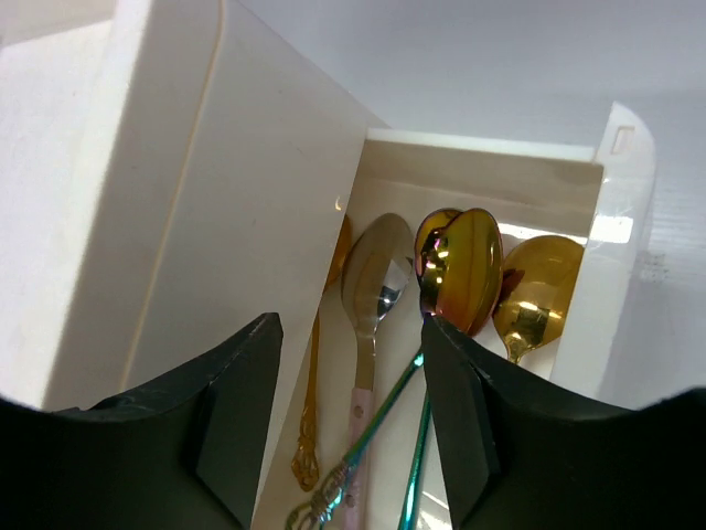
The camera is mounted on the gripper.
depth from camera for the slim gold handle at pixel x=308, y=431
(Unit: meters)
Depth: 0.249m.

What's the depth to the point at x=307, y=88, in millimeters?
Somewhere near 155mm.

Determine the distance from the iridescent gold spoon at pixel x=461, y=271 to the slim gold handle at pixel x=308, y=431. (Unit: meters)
The distance is about 0.131m.

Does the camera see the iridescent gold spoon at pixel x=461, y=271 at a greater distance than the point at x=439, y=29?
no

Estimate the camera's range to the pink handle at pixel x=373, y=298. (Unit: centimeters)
Estimated at 23.0cm.

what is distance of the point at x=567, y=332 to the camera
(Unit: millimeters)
131mm from the camera.

